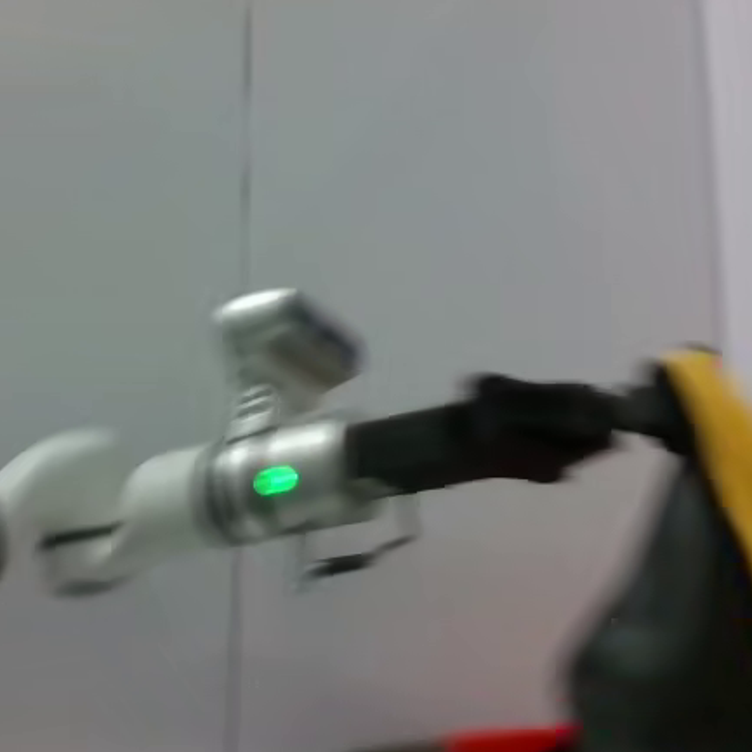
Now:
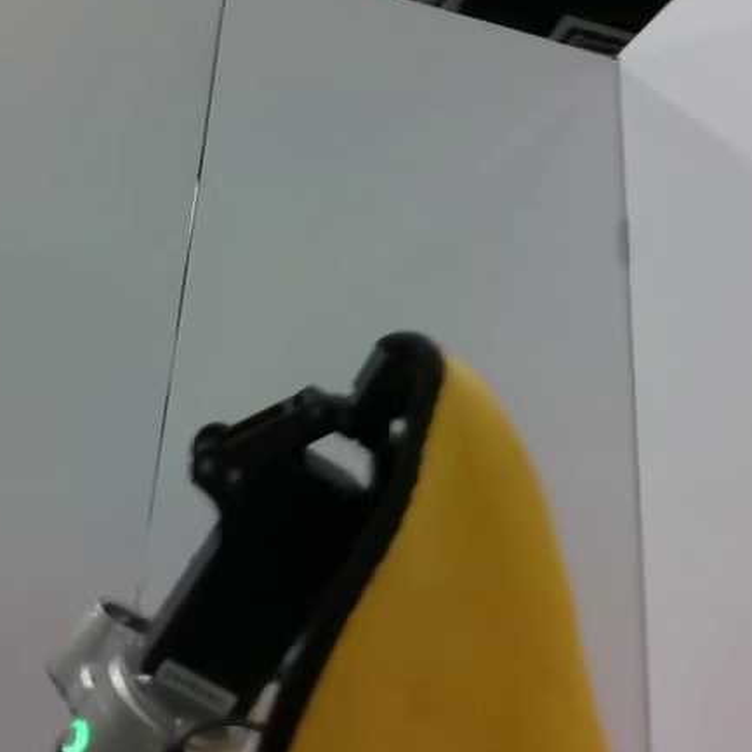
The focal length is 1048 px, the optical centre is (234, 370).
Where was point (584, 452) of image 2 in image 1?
[643, 206]
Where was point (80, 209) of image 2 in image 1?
[128, 40]
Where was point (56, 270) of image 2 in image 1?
[115, 105]
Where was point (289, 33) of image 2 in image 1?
out of view
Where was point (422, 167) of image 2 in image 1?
out of view
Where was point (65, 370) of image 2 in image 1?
[138, 201]
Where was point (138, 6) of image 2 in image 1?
out of view
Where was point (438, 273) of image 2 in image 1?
[486, 47]
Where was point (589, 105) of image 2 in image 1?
out of view
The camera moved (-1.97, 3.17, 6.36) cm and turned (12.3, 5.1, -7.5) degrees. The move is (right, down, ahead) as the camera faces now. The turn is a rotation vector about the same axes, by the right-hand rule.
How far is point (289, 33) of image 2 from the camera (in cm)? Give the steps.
In image 1: out of view, so can't triangulate
Depth ≈ 94.2 cm
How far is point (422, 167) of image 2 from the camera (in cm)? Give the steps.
In image 1: out of view, so can't triangulate
Depth ≈ 93.5 cm
